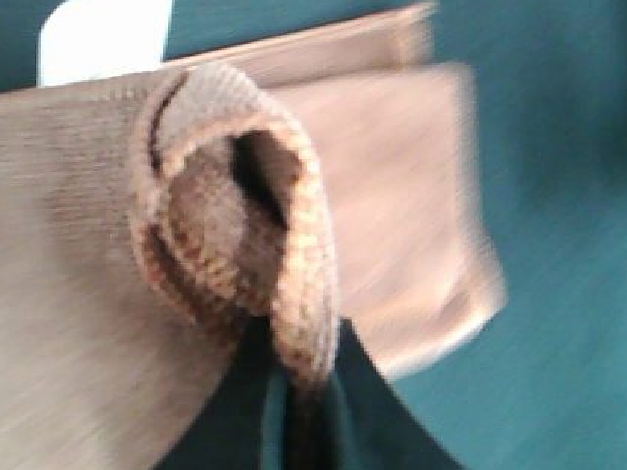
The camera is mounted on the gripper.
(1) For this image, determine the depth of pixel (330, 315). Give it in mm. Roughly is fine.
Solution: 103 millimetres
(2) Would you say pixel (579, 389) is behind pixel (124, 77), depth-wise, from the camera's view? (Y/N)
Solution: Y
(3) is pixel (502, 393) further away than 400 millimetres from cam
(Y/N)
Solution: N
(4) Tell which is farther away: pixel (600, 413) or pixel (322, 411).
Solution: pixel (600, 413)
